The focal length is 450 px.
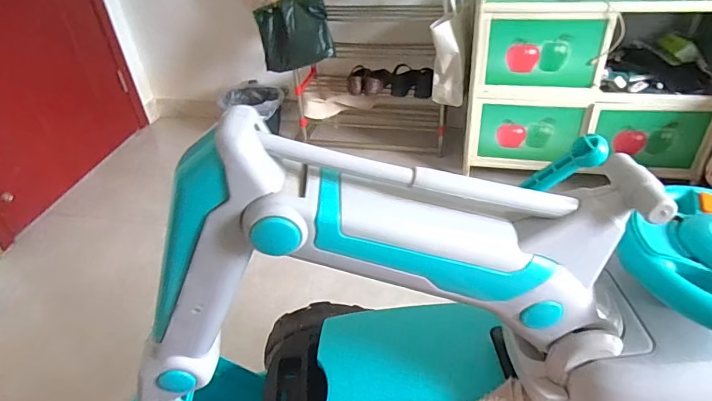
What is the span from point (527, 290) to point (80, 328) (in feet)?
4.34

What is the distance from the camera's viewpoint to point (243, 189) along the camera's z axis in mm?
274

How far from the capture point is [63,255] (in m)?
1.34

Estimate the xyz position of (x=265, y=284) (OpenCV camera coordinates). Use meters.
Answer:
(-0.257, 0.232, 1.296)

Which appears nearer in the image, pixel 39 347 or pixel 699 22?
pixel 39 347

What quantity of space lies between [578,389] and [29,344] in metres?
1.35

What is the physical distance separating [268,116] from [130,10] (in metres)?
0.79

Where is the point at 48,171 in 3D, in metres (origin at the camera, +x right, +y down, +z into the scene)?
(-1.111, -0.111, 1.613)

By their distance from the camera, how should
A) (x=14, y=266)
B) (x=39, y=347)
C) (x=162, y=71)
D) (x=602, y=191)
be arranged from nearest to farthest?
(x=602, y=191) → (x=39, y=347) → (x=14, y=266) → (x=162, y=71)

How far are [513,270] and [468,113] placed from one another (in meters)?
1.23

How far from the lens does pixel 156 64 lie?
1.94 meters

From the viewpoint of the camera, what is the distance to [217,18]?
1862 millimetres

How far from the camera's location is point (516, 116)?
145.3cm

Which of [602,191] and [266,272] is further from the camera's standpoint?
[266,272]

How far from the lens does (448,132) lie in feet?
5.58

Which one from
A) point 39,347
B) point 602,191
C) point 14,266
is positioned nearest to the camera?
point 602,191

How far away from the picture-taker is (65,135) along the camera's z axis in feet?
5.48

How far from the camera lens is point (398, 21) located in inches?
65.67

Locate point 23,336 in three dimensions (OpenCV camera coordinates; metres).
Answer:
(-0.877, 0.354, 1.212)

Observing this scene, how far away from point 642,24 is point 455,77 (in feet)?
2.11

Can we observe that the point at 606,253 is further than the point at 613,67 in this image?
No

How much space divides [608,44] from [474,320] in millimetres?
1094

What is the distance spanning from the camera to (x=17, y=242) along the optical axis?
143.0cm
